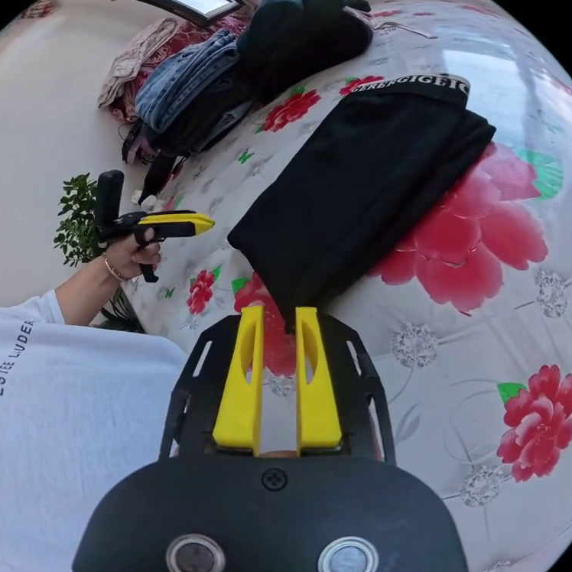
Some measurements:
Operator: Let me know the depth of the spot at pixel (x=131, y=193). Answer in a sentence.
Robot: Seen from the camera, the spot at pixel (x=131, y=193) lies at a depth of 1.245 meters.
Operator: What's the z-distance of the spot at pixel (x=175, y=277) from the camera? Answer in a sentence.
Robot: The depth of the spot at pixel (x=175, y=277) is 0.481 meters.
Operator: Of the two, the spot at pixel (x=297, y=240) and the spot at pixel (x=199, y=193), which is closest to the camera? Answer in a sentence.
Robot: Between the spot at pixel (x=199, y=193) and the spot at pixel (x=297, y=240), the nearer to the camera turns out to be the spot at pixel (x=297, y=240).
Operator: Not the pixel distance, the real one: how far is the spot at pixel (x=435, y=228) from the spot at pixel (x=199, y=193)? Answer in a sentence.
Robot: The spot at pixel (x=435, y=228) and the spot at pixel (x=199, y=193) sit about 0.585 meters from each other.
